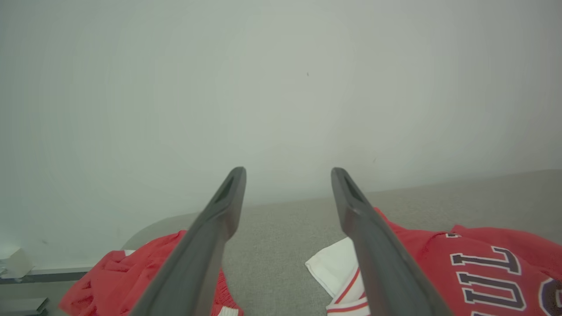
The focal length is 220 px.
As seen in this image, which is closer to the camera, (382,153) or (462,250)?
(462,250)

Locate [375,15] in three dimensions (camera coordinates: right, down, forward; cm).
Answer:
(21.0, -33.9, 47.2)

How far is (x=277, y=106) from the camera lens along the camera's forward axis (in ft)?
1.730

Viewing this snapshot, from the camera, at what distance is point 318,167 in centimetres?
59.1

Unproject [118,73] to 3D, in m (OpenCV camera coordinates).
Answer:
(-0.378, -0.212, 0.478)

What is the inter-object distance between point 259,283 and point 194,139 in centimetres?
39.6

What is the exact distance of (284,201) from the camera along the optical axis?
620mm

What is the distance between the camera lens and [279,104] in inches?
20.68

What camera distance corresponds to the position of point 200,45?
0.471 metres

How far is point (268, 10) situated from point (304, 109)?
228mm

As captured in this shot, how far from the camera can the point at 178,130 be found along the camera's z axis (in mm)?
530

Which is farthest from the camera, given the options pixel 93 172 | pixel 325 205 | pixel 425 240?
pixel 93 172

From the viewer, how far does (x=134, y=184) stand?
22.47 inches

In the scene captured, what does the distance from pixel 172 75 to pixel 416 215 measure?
0.587m

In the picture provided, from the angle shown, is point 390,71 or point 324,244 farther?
point 390,71

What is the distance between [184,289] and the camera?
5.5cm

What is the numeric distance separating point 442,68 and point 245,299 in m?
0.659

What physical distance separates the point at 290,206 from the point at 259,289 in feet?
0.647

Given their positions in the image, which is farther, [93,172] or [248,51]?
[93,172]

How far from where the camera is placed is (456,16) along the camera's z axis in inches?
18.98

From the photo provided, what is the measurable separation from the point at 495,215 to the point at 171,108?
27.24 inches

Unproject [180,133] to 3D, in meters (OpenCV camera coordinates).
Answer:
(-0.255, -0.081, 0.533)

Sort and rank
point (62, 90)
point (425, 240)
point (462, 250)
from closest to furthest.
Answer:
point (462, 250) → point (425, 240) → point (62, 90)
